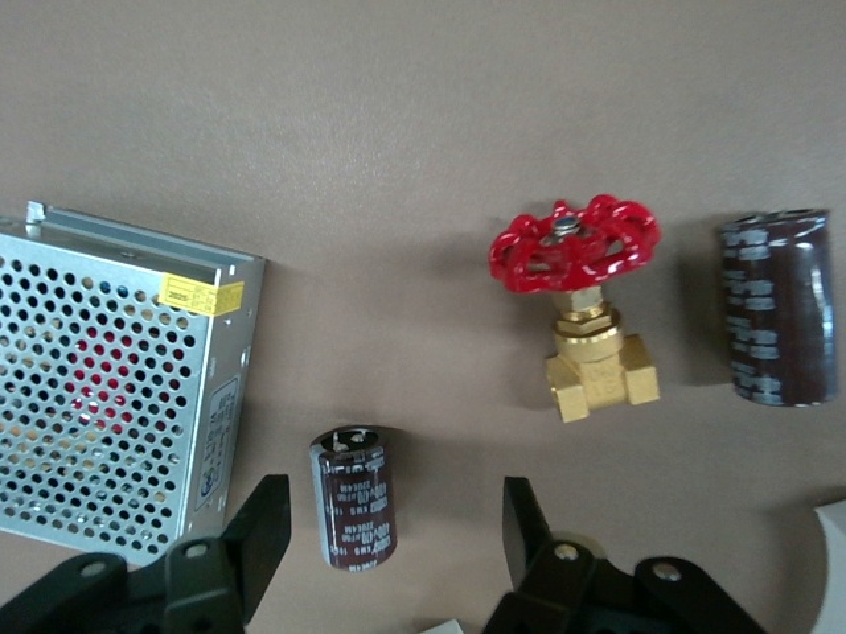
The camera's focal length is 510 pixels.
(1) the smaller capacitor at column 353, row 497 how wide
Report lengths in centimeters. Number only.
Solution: 2.8
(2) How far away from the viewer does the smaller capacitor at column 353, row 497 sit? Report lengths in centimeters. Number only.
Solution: 18.5
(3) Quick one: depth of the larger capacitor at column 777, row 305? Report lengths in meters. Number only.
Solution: 0.164
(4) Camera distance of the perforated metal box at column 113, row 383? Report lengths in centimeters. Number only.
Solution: 17.5
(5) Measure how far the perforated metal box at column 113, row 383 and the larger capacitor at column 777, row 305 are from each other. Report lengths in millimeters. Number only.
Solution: 223
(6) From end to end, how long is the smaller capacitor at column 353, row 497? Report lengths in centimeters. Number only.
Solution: 5.3
